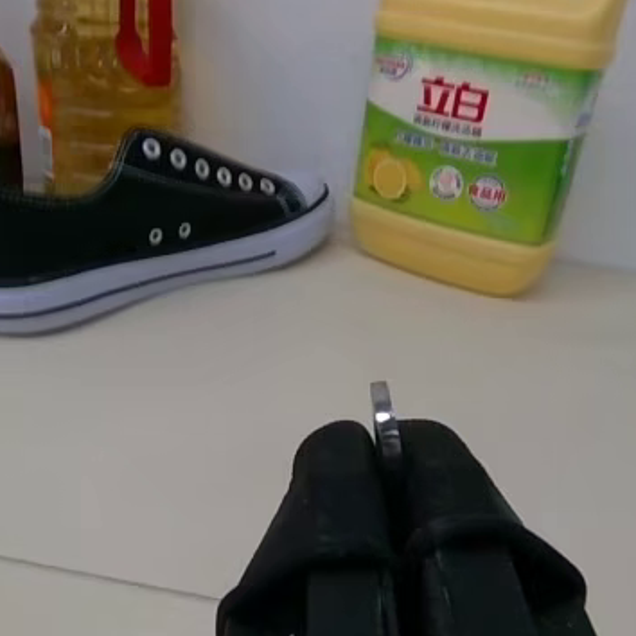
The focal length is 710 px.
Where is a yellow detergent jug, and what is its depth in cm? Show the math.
Position in the image: (491, 115)
Opposite edges: (371, 77), (587, 131)
Size in pixels = sqrt((587 - 371)^2 + (131 - 77)^2) = 223 px
Physical size: about 13.5 cm
Distance = focal length * physical size / size in pixels = 710 * 13.5 / 223 = 43.0 cm
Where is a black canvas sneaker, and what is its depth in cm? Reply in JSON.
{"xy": [133, 223], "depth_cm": 38.7}
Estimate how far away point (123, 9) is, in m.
0.436
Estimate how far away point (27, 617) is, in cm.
21.9
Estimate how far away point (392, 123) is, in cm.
44.4
